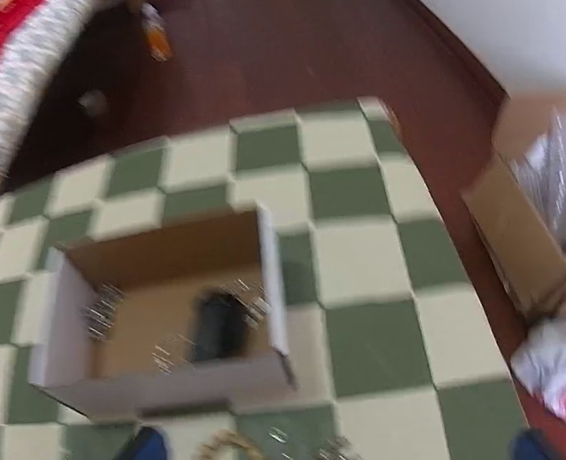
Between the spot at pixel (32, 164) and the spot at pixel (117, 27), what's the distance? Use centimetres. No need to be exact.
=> 100 centimetres
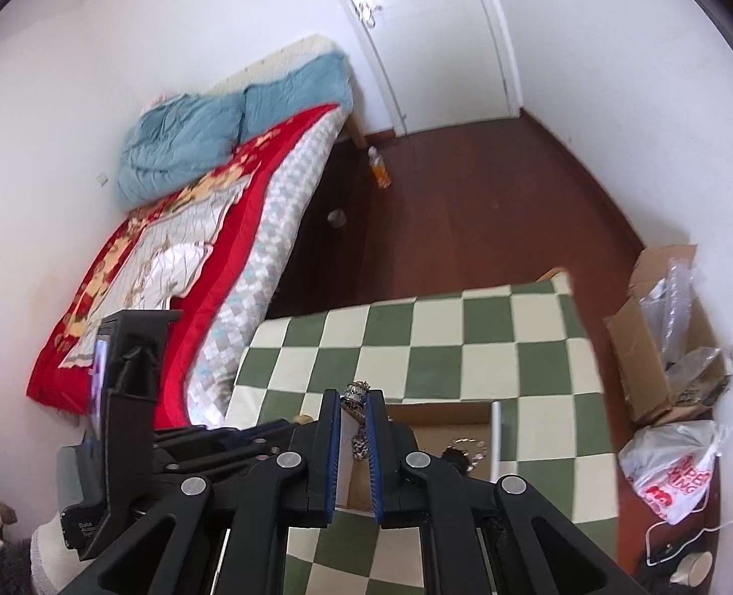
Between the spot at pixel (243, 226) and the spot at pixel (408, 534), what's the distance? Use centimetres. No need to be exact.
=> 78 centimetres
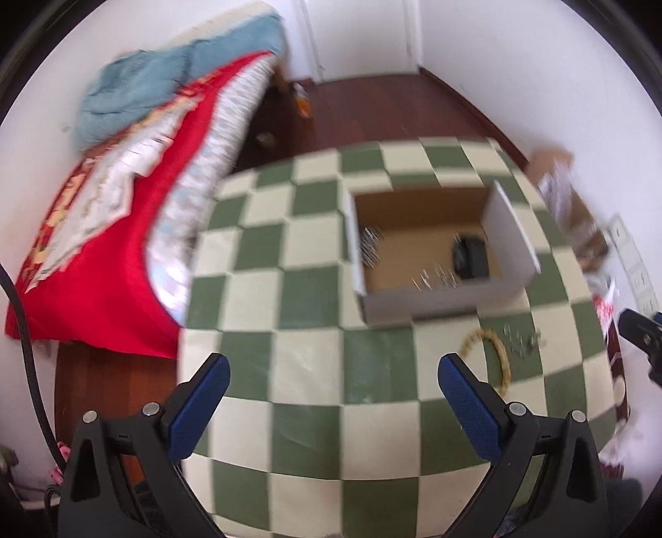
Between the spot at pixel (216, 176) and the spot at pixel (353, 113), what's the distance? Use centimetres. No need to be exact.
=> 118 centimetres
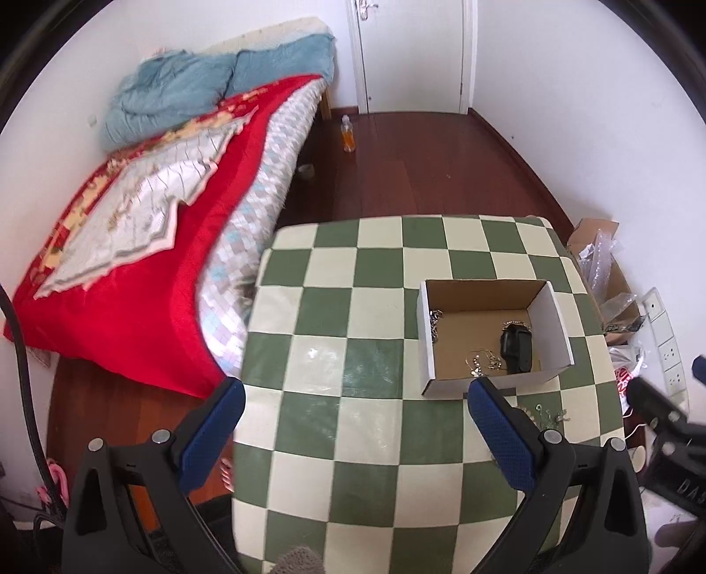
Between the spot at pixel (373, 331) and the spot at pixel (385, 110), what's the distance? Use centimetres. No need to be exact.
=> 215 centimetres
